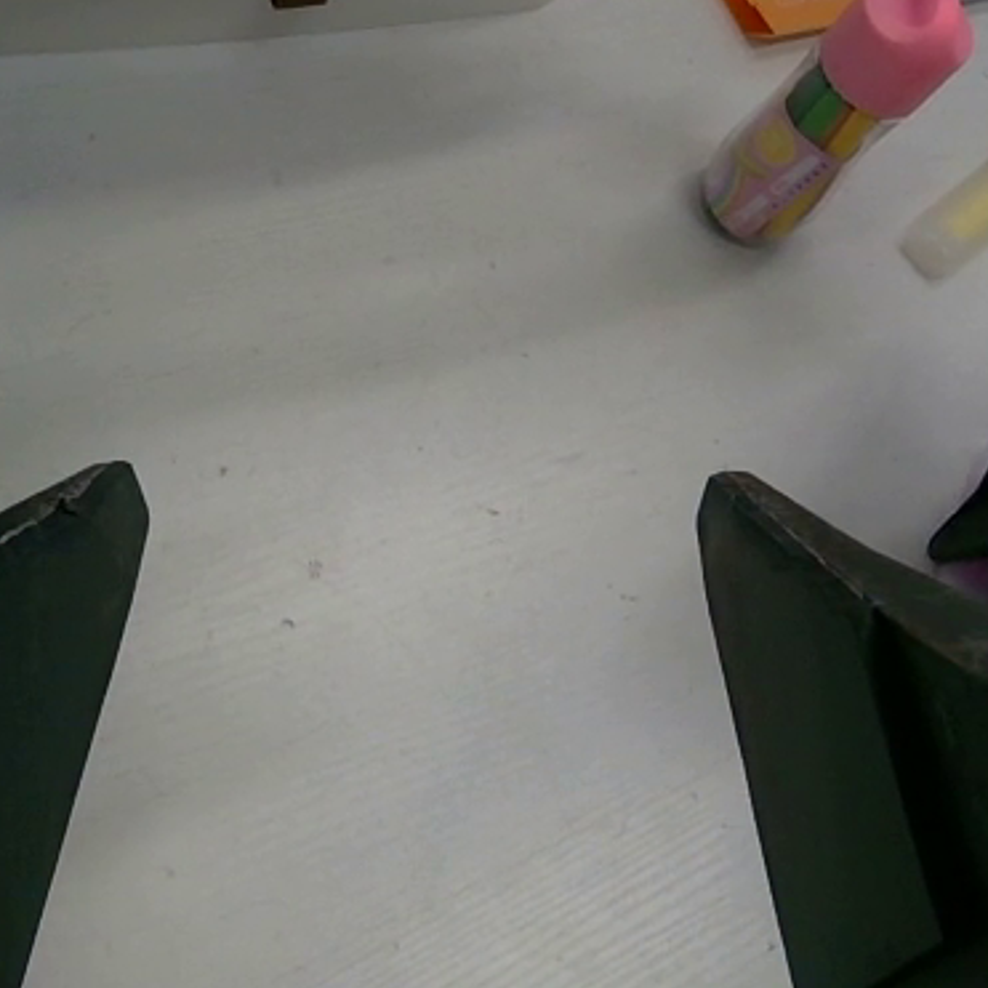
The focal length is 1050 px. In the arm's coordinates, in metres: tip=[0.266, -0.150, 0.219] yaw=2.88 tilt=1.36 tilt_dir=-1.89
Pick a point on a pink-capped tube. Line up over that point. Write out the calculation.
Pink-capped tube: at (834, 99)
Going straight down, the gripper lands at: (265, 711)
Error right in the image ≈ 0.171 m
Error up in the image ≈ 0.200 m
Image right, in the arm's axes = (cos(yaw), sin(yaw)) = (cos(2.88), sin(2.88)) = (-0.966, 0.259)
Image up, in the arm's axes = (-sin(yaw), cos(yaw)) = (-0.259, -0.966)
Move = error right × image right + error up × image up = 0.171 × (-0.966, 0.259) + 0.200 × (-0.259, -0.966) = (-0.217, -0.149) m
New position = tip + move = (0.266, -0.150) + (-0.217, -0.149) = (0.049, -0.299) m
Distance to move = √((-0.217)² + (-0.149)²) = 0.263 m
Lined up to begin with (within 0.02 m)? 0.263 ≥ 0.02, so no
